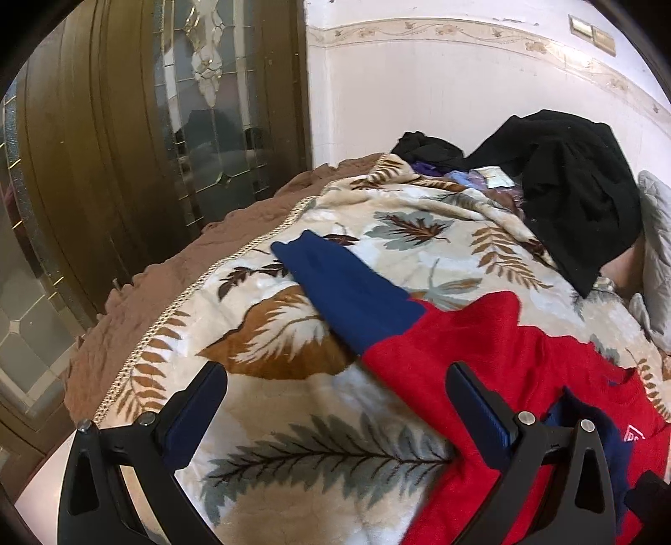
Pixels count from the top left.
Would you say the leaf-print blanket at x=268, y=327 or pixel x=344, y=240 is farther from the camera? Pixel x=344, y=240
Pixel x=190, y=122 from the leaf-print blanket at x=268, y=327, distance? ~693 mm
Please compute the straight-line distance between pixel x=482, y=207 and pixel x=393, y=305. ~290 mm
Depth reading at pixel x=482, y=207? ~393 mm
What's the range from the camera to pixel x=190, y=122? ~539 mm
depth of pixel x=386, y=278 ~320 mm
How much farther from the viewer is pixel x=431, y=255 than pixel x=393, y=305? ~75 mm
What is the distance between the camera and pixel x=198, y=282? ~301 mm
